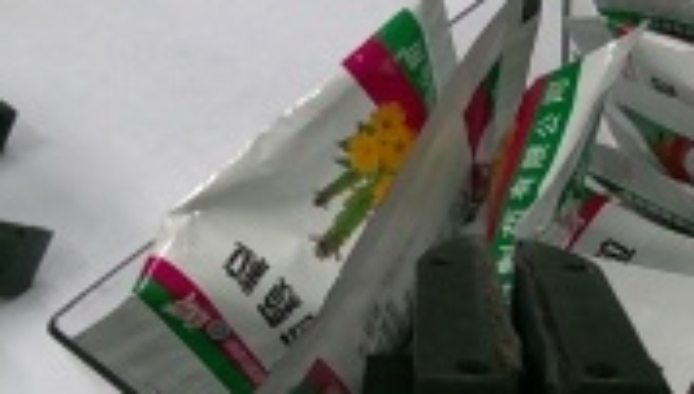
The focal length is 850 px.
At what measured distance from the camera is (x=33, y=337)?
0.862ft

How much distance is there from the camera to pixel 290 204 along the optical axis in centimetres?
14.0

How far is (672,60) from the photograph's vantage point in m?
0.17

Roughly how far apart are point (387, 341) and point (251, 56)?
252mm

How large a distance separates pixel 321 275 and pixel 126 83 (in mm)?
247

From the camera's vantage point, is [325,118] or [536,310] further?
[325,118]

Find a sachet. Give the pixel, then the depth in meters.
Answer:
(423, 189), 0.137 meters

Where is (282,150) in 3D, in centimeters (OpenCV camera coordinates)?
(-1.0, -0.7, 13.5)

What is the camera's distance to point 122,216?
0.993 feet

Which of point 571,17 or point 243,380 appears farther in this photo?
point 571,17

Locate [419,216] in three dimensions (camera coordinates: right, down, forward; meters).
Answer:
(0.012, 0.003, 0.138)

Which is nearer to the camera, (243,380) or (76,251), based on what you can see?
(243,380)

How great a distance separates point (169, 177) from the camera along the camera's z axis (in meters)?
0.32

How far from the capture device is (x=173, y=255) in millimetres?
128

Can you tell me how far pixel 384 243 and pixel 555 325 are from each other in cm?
5.2

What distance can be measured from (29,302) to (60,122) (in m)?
0.10

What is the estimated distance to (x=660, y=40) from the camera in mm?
178

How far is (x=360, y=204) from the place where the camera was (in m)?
0.15
